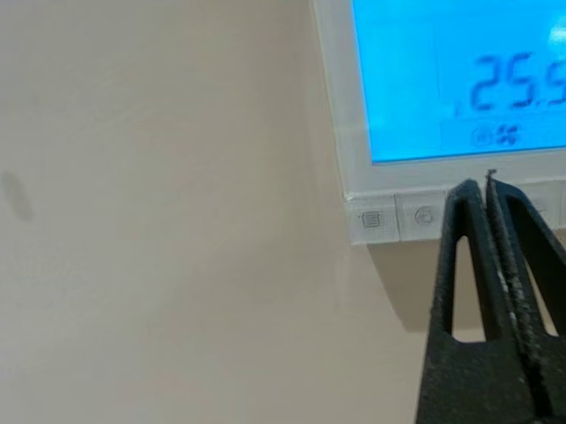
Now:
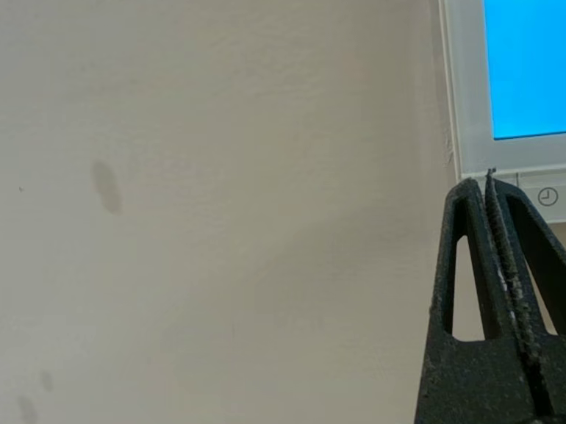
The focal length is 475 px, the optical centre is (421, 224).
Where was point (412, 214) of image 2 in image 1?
[311, 225]
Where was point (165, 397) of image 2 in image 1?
[86, 392]
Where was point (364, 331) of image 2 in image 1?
[272, 332]
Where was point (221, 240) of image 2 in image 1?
[132, 247]
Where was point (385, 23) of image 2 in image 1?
[276, 50]
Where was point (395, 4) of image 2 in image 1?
[284, 33]
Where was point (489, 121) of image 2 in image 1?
[367, 146]
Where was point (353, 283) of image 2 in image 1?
[260, 288]
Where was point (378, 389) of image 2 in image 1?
[288, 385]
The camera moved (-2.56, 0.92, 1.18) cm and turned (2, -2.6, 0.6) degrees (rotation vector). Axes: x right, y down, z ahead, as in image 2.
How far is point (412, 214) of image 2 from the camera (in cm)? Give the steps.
Same point in image 1: (311, 225)
Lens distortion: small
Corrected for the turn = (311, 225) rotated by (-2, 2.6, -0.6) degrees = (334, 243)
Disparity in x = 334 − 412 = -78 px
Pixels from centre = 334 − 421 = -87 px
Depth = (focal length × move right − pixels from centre × move ahead) / disparity = (475 × (-2.56) − (-87) × 1.18) / (-78) = (-1216 − (-102.66)) / (-78) = -1113.34 / (-78) = 14.3 cm
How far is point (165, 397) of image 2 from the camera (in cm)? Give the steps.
Same point in image 1: (86, 392)
Lens distortion: small
Corrected for the turn = (86, 392) rotated by (-2, 2.6, -0.6) degrees = (115, 409)
Disparity in x = 115 − 165 = -50 px
Pixels from centre = 115 − 421 = -306 px
Depth = (focal length × move right − pixels from centre × move ahead) / disparity = (475 × (-2.56) − (-306) × 1.18) / (-50) = (-1216 − (-361.08)) / (-50) = -854.92 / (-50) = 17.1 cm
